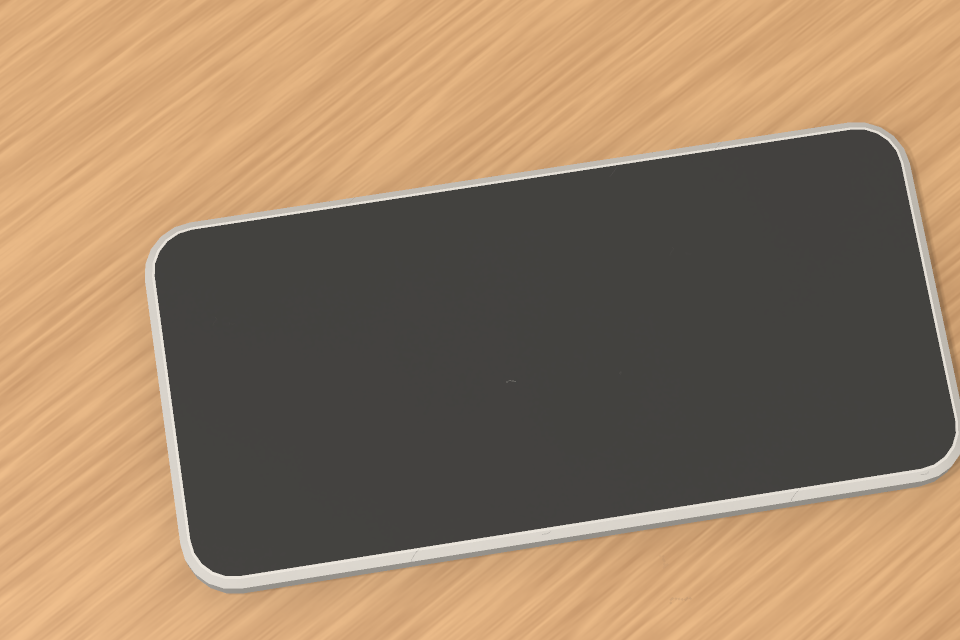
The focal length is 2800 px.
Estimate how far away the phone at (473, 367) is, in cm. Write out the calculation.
True span ≈ 14.4 cm
Opposite edges: (163, 416), (937, 296)
Span in the image = √((937 - 163)² + (416 - 296)²) = 783 px
Depth = focal length × true span / span in the image = 2800 × 14.4 / 783 = 51.5 cm
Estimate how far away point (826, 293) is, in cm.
51.7
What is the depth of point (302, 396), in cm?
51.1
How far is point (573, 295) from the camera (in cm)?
51.6
